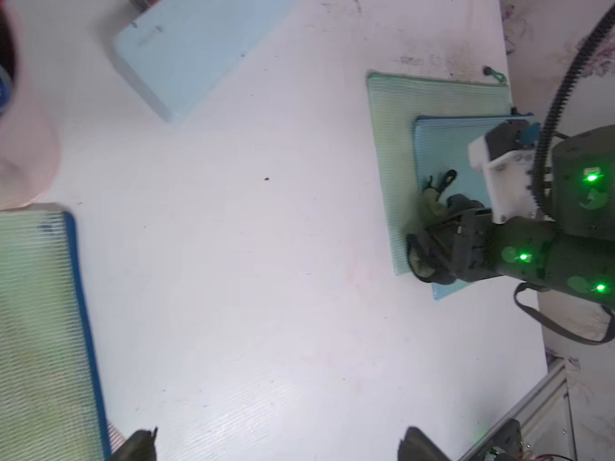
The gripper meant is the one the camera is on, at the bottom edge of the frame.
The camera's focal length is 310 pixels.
Can you confirm the pink pen cup @ (35, 141) lies to the right of the end effector? Answer in JSON.
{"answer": false}
Along the tool's pointing axis, how far past the tip is the pink pen cup @ (35, 141), in centimetres? Answer in JSON.
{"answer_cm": 11.7}
Does pointing the jaws straight at the pink pen cup @ (35, 141) require an upward or a downward shift in the gripper camera image? Answer in JSON.
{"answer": "up"}
